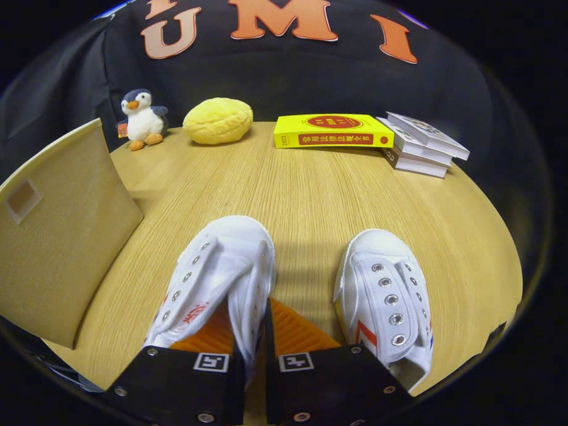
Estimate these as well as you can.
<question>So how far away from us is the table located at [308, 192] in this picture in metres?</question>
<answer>0.299 meters</answer>
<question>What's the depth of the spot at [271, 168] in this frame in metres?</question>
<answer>0.350 meters</answer>
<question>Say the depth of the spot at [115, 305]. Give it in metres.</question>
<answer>0.136 meters</answer>
